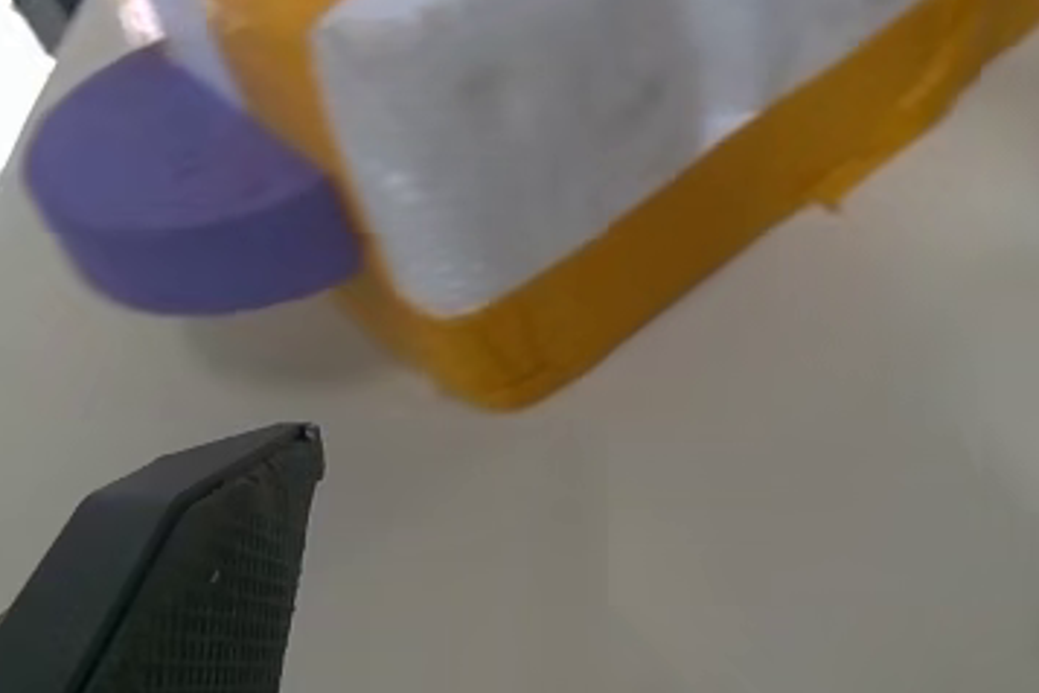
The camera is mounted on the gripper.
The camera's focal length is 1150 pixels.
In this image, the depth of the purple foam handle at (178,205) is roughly 246 mm.
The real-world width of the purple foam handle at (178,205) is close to 50 mm.
